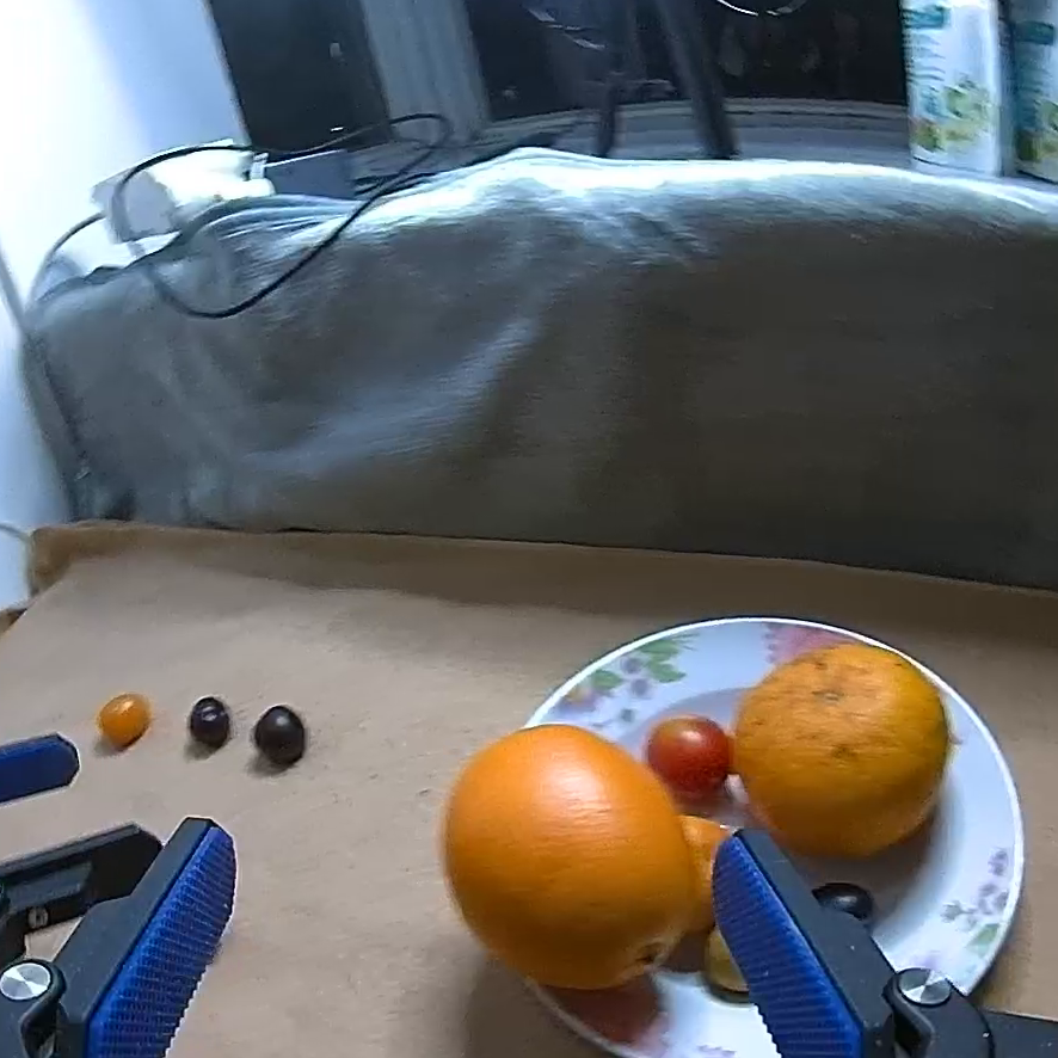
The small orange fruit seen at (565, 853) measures 60 millimetres across.
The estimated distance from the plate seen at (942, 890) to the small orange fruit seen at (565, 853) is 134 millimetres.
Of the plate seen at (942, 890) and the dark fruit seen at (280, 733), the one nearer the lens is the plate.
